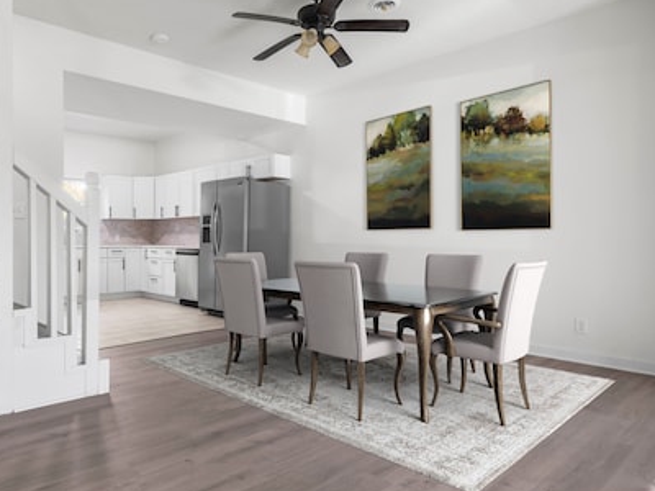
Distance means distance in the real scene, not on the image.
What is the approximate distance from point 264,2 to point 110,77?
61.8 inches

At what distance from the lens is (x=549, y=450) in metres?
2.56

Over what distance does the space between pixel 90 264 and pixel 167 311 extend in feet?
12.4

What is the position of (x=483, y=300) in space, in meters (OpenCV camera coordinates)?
(1.00, 0.36, 3.43)

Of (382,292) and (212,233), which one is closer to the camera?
(382,292)

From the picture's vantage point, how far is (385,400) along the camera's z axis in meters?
3.18

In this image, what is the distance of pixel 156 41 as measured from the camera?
4.15 metres

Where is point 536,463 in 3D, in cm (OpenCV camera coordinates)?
(92, 98, 241)

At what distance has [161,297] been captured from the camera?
25.6 feet

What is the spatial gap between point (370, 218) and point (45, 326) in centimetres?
348

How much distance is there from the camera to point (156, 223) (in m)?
9.02

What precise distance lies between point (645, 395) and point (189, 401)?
2.91m

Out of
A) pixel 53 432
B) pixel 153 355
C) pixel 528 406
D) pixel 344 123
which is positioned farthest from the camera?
pixel 344 123

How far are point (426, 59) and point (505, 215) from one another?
1.74 meters

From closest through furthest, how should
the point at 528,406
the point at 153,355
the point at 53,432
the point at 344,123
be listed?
the point at 53,432, the point at 528,406, the point at 153,355, the point at 344,123

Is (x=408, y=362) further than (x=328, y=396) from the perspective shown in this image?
Yes

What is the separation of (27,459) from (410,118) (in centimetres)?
441

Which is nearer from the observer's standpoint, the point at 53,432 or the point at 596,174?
the point at 53,432

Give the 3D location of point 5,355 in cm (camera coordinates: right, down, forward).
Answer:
(-187, 65, 260)

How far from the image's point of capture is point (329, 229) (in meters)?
5.95

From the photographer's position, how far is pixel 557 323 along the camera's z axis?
4.45 meters

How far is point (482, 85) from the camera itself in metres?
4.70

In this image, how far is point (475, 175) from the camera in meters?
4.71
